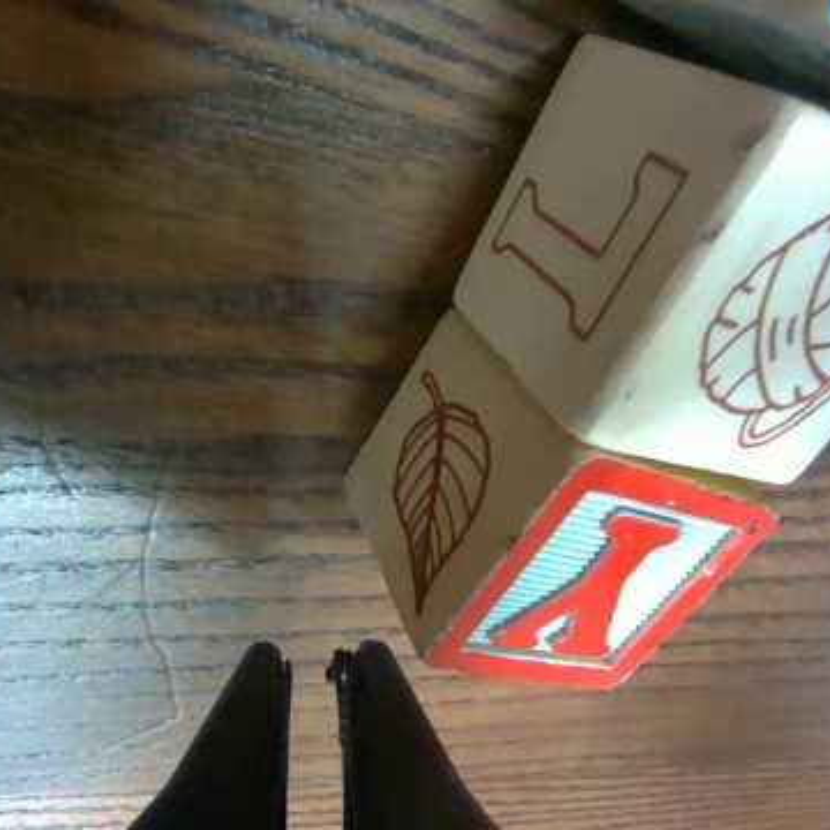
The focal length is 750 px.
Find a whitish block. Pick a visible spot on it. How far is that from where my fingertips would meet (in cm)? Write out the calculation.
Where the fingertips would meet: pixel (300, 682), depth ≈ 9.5 cm
Whitish block: pixel (727, 252), depth ≈ 5.7 cm
Ahead = object depth - fingertip depth = 5.7 - 9.5 = -3.8 cm
Right of the fingertips ≈ 3.3 cm
Down from the fingertips ≈ -4.6 cm
Distance = √(ahead² + right² + down²) = √((-3.8)² + 3.3² + (-4.6)²) = 6.8 cm
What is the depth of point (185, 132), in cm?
7.1
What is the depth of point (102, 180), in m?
0.072
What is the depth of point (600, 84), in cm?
6.9
